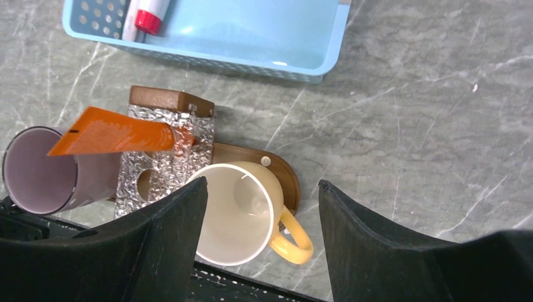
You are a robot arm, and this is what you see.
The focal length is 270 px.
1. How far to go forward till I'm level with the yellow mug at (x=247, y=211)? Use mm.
Approximately 65 mm.
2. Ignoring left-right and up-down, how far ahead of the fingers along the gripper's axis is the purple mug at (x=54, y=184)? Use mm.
87 mm forward.
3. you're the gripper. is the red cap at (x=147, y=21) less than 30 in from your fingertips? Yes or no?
Yes.
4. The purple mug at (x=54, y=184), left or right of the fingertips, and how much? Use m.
0.244 m to the left to line up with the purple mug at (x=54, y=184).
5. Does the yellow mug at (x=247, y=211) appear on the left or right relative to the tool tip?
Left, judging by the image.
